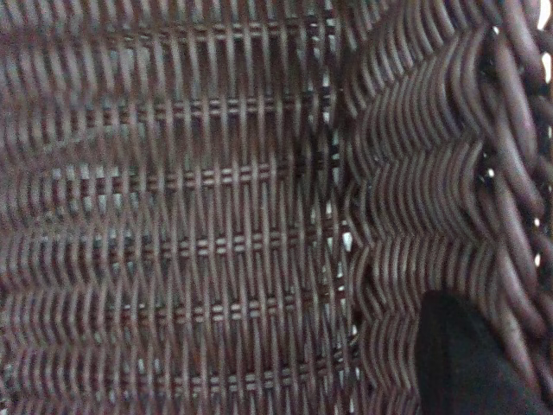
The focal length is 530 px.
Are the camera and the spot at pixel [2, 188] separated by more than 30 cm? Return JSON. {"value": false}
